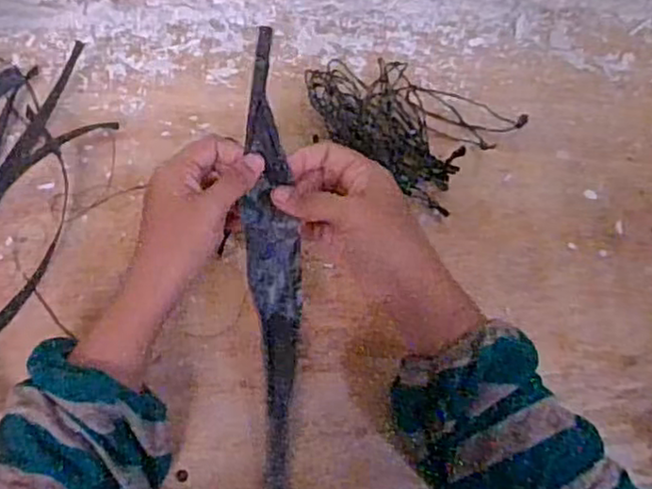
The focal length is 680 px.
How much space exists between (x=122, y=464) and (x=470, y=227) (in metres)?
0.316

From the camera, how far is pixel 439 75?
0.629 meters

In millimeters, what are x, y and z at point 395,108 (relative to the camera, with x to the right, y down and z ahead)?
(57, -116, 591)

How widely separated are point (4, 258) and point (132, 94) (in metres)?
0.184

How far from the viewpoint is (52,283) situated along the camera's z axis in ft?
1.615

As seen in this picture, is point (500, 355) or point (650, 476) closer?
point (500, 355)

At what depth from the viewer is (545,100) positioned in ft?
2.055

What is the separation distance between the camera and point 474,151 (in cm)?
58.7

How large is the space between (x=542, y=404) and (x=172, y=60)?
420mm

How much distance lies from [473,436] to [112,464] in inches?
8.36

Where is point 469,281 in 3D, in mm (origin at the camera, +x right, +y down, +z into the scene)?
(107, 27, 535)

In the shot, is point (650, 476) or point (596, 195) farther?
point (596, 195)

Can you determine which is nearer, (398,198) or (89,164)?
(398,198)

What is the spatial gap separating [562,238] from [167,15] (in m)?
0.406

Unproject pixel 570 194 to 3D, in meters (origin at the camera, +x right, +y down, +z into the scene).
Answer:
(0.196, -0.041, 0.580)

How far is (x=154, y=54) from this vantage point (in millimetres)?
614

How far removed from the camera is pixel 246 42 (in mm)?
627

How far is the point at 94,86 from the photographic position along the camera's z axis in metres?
0.587

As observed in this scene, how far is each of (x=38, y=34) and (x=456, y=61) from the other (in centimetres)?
39.1

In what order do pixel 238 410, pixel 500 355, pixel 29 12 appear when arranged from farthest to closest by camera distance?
pixel 29 12, pixel 238 410, pixel 500 355

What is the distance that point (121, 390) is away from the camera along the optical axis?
0.396 metres

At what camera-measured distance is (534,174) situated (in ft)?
1.926

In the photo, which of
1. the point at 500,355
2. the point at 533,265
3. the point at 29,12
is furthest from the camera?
the point at 29,12
